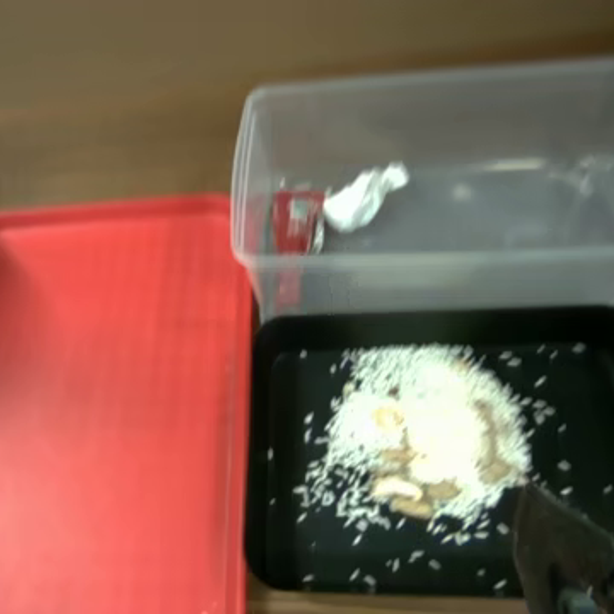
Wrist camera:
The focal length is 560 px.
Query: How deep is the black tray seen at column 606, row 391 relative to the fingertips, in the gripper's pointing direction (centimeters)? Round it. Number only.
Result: 26
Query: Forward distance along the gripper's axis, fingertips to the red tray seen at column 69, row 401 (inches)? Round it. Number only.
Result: 12
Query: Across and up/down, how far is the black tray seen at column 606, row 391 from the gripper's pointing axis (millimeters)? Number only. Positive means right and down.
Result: (251, 144)
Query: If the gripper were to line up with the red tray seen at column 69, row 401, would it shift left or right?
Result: left
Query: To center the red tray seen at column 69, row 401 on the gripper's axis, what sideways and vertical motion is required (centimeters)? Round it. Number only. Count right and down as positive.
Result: (-15, 18)
